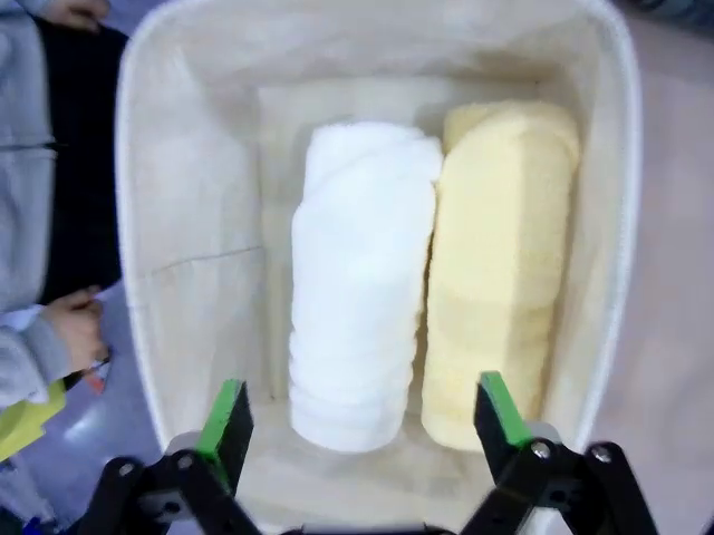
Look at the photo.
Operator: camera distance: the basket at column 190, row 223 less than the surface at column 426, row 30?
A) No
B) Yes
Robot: A)
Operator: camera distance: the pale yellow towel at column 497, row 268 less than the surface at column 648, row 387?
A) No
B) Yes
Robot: B)
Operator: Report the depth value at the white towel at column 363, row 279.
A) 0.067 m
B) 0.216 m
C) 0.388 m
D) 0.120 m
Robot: B)
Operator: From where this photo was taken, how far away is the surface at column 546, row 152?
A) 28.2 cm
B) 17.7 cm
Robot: B)
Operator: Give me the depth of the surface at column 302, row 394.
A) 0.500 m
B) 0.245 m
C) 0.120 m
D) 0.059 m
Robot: B)
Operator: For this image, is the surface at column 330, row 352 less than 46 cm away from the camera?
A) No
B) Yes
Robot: B)
